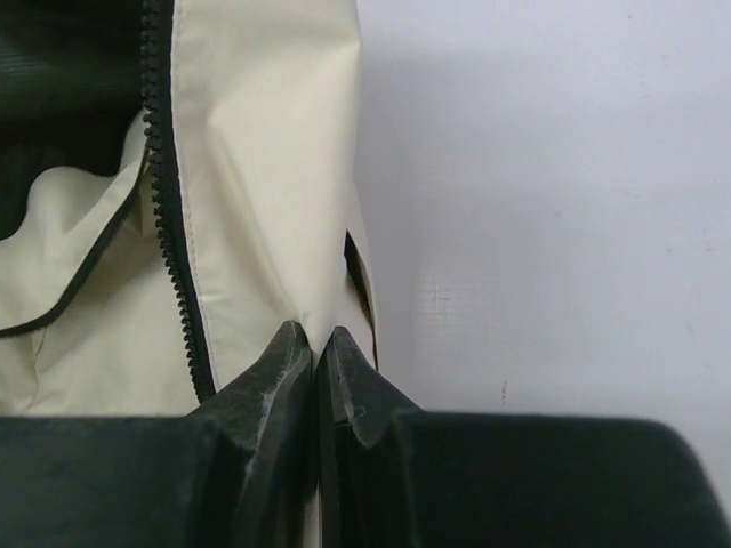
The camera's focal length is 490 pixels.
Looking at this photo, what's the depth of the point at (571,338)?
30.1cm
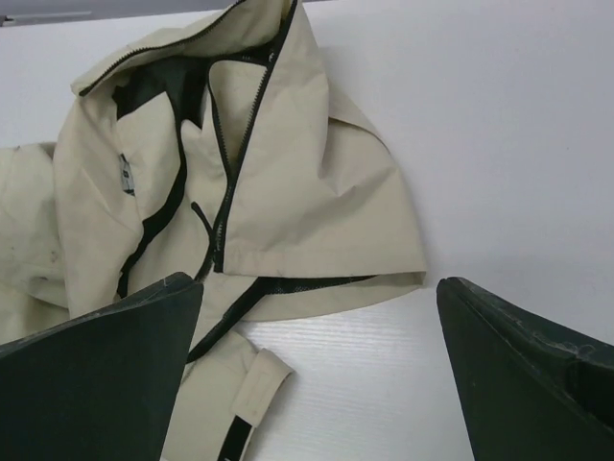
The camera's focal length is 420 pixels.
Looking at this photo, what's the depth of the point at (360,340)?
40.8cm
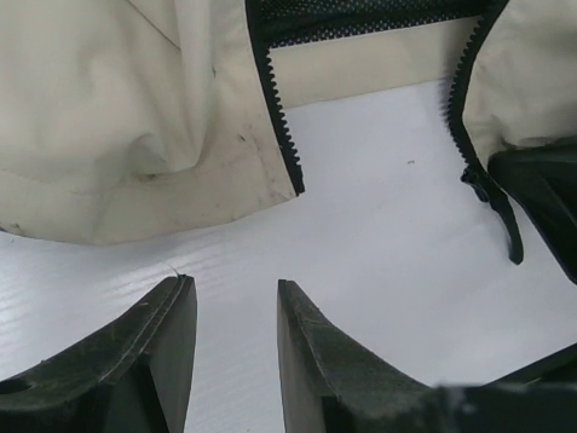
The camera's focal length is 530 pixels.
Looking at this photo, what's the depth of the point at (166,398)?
10.4cm
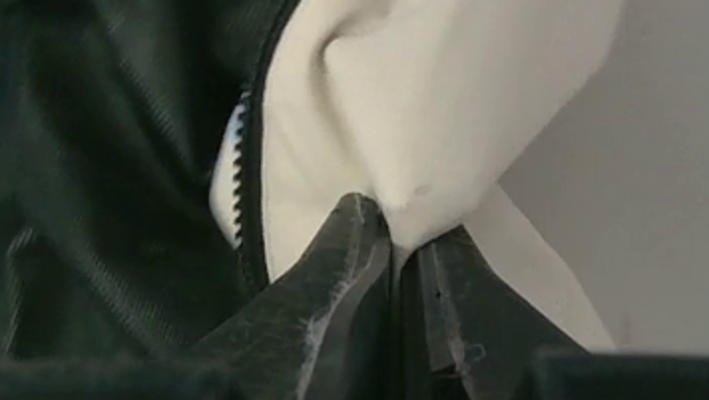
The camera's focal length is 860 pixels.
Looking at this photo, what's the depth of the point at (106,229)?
38.3cm
